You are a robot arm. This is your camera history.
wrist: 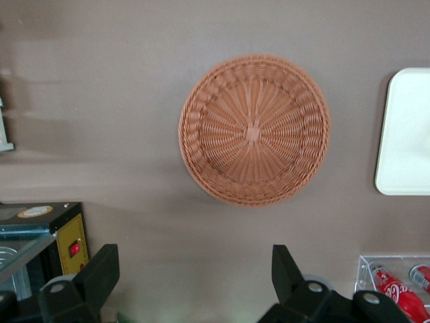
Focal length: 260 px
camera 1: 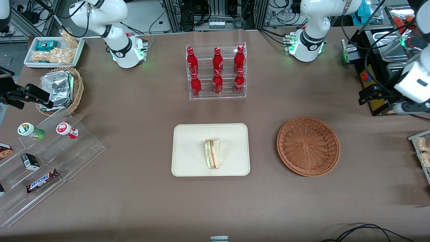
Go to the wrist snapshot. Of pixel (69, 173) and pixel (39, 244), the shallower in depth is pixel (39, 244).
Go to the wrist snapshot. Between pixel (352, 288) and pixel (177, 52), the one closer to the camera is pixel (177, 52).
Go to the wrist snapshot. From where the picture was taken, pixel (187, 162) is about 51cm away.
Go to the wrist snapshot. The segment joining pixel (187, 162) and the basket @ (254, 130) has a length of 16cm.
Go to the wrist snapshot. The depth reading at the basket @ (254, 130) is 54cm.
